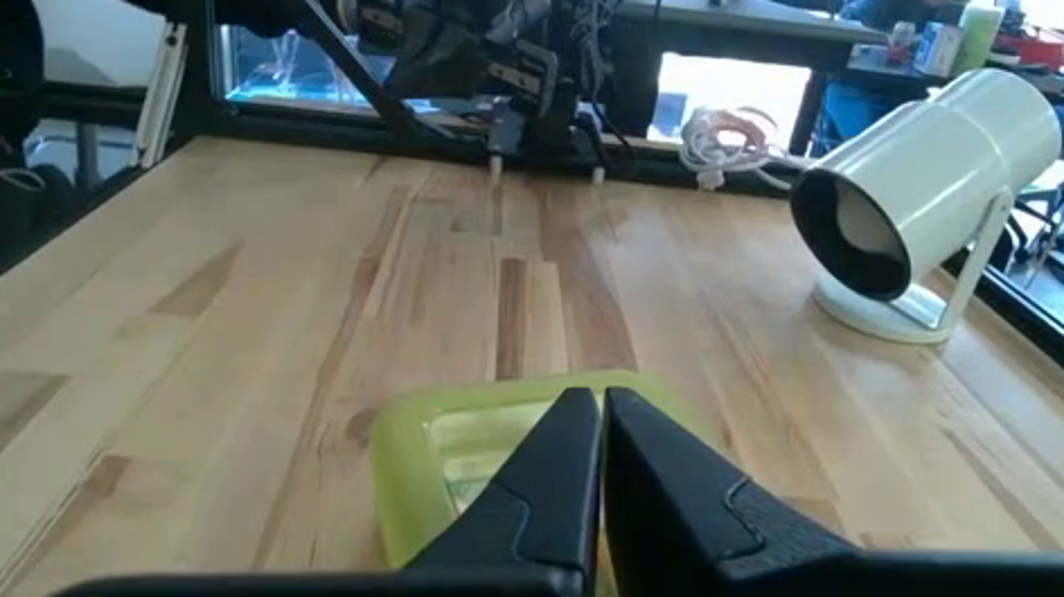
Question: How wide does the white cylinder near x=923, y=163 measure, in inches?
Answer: about 4.7 in

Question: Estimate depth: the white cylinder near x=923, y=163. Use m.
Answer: about 0.453 m

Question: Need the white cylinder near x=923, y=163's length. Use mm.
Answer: about 197 mm

